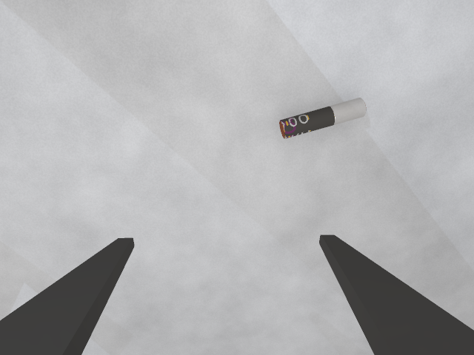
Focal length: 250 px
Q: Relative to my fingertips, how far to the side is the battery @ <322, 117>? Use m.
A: right by 0.05 m
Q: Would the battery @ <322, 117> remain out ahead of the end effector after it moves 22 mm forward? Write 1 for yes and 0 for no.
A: 1
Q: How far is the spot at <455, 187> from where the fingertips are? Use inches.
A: 6 in
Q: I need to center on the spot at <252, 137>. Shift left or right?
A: right
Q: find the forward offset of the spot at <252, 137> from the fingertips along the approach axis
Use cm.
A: 5 cm
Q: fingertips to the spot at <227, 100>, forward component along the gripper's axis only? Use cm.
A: 5 cm
